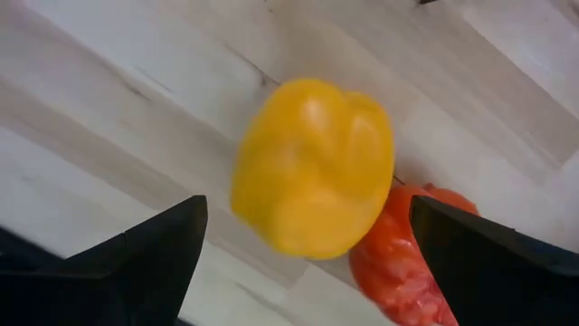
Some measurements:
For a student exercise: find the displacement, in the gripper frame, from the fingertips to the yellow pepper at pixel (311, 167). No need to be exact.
0.00 m left / 0.01 m up / 0.02 m forward.
